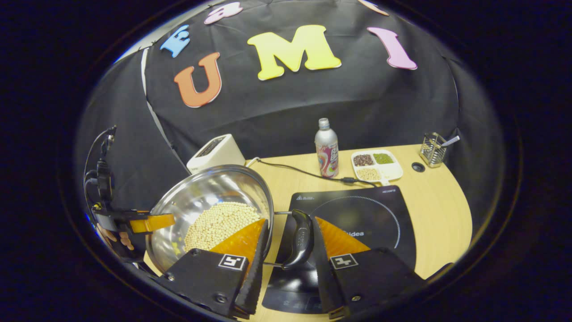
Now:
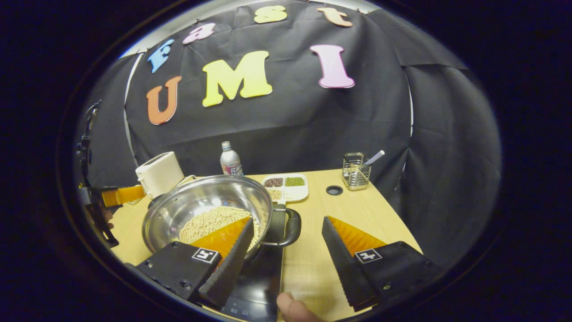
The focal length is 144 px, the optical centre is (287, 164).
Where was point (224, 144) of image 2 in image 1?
[322, 122]
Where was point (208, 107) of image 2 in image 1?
[266, 81]
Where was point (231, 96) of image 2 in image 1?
[295, 68]
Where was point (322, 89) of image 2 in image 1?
[391, 67]
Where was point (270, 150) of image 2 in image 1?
[345, 124]
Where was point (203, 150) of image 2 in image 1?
[266, 128]
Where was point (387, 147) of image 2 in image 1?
[443, 125]
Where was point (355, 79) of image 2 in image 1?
[416, 63]
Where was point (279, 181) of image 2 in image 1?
[368, 158]
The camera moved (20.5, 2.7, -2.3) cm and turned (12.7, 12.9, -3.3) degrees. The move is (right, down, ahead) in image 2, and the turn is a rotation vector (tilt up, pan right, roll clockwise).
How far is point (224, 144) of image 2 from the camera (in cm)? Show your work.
Same point in image 1: (322, 122)
Lens distortion: too large to triangulate
Estimated depth ≈ 40.3 cm
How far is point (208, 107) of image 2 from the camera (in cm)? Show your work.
Same point in image 1: (266, 81)
Lens distortion: too large to triangulate
Estimated depth ≈ 59.0 cm
